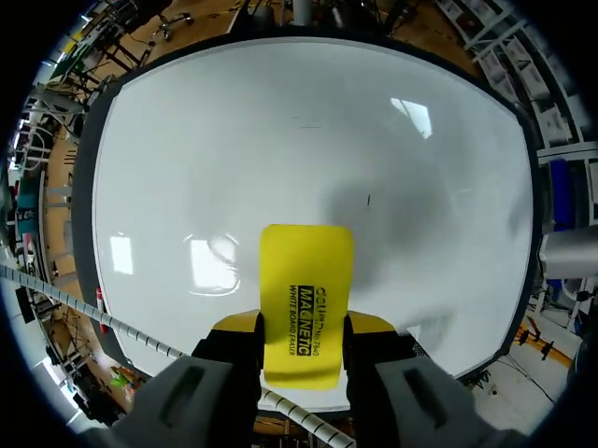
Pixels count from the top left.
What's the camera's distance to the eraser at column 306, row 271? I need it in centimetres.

About 9.1 centimetres

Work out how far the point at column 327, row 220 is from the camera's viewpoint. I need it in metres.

About 0.201 metres

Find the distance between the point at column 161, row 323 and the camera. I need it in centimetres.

About 21.2 centimetres

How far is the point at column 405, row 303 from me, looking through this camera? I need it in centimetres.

About 20.9 centimetres

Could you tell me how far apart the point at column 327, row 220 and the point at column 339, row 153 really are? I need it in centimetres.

About 7.3 centimetres

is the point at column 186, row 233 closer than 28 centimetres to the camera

Yes

